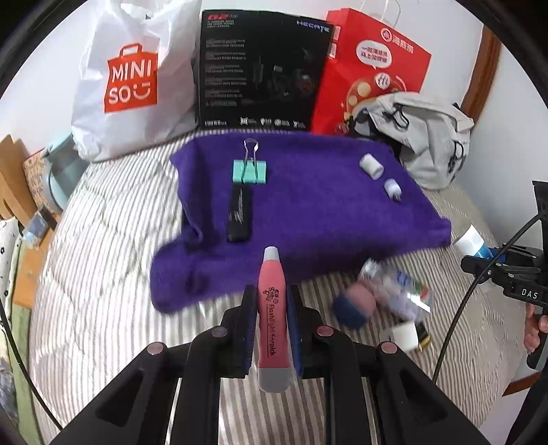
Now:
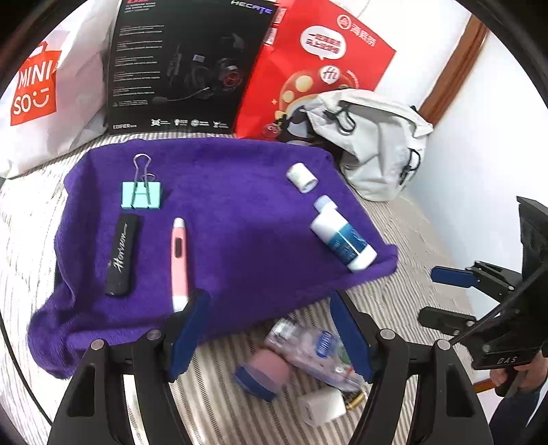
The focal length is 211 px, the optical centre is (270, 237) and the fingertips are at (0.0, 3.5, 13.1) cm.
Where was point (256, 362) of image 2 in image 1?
[352, 291]
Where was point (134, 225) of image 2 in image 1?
[248, 191]
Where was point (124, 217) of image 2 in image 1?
[237, 186]
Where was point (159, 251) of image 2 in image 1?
[269, 211]
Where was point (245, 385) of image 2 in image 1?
[342, 312]
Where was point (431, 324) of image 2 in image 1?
[470, 269]
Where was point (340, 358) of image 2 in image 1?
[414, 285]
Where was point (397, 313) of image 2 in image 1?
[452, 278]
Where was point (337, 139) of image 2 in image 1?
[395, 134]
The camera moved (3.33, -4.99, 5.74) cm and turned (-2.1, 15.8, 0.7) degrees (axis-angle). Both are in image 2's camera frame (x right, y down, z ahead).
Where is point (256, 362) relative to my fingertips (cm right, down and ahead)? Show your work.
Match in image 1: (352, 291)
Lens distortion: too large to triangulate
Estimated depth ≈ 13.4 cm
Right of the camera ≈ -1.1 cm
Down from the camera ≈ 9.1 cm
From the fingertips = (right, down, depth) - fingertips = (-1.1, 9.1, 13.4) - (0.0, 3.5, 13.1) = (-1.1, 5.6, 0.3) cm
Between the fingers? no
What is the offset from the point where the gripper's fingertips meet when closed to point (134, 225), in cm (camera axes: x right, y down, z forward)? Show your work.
Match in image 1: (248, 191)
Lens distortion: too large to triangulate
Estimated depth ≈ 16.1 cm
Right of the camera ≈ -12.2 cm
Down from the camera ≈ -1.1 cm
From the fingertips = (right, down, depth) - fingertips = (-12.2, -1.1, 16.1) - (0.0, 3.5, 13.1) = (-12.2, -4.6, 3.0) cm
Between the fingers? no
